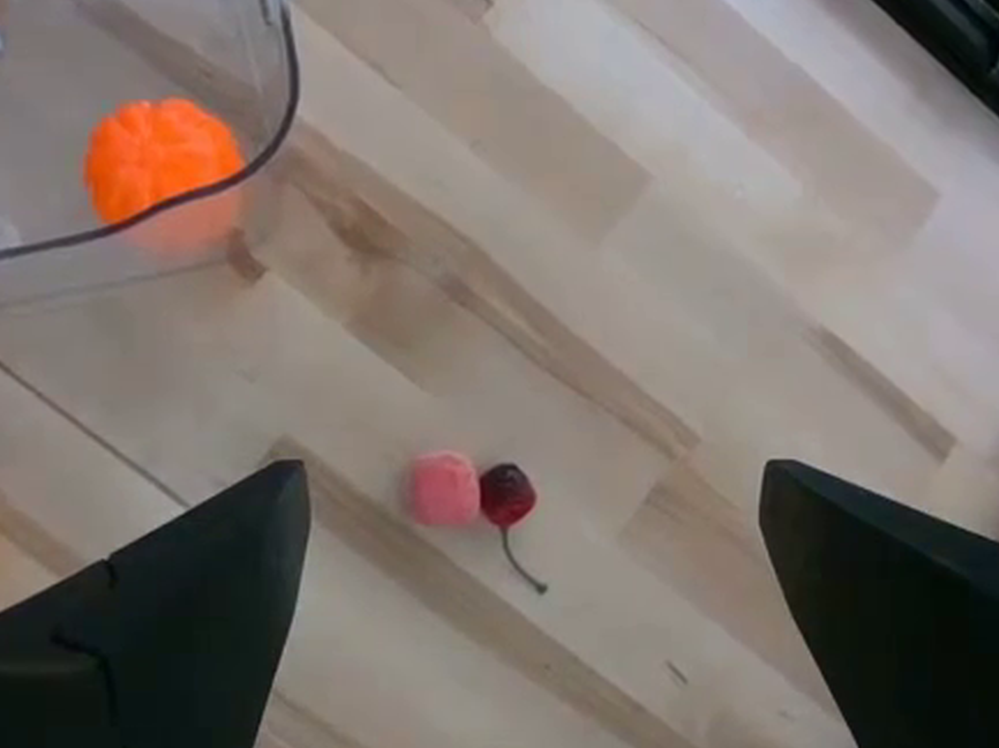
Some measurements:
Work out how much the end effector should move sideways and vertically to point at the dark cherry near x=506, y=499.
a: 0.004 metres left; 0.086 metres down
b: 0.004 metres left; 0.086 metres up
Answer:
a
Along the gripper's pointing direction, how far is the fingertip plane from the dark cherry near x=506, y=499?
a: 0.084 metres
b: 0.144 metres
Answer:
b
